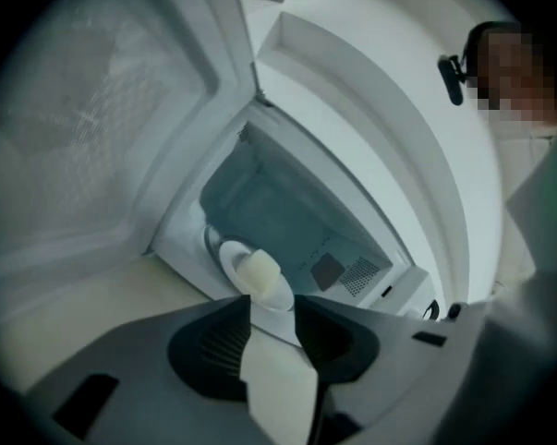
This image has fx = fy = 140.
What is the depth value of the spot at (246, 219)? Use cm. Around 39.2 centimetres
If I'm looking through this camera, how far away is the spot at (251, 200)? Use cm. Around 38.8 centimetres
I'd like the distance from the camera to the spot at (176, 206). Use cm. Around 13.6 centimetres
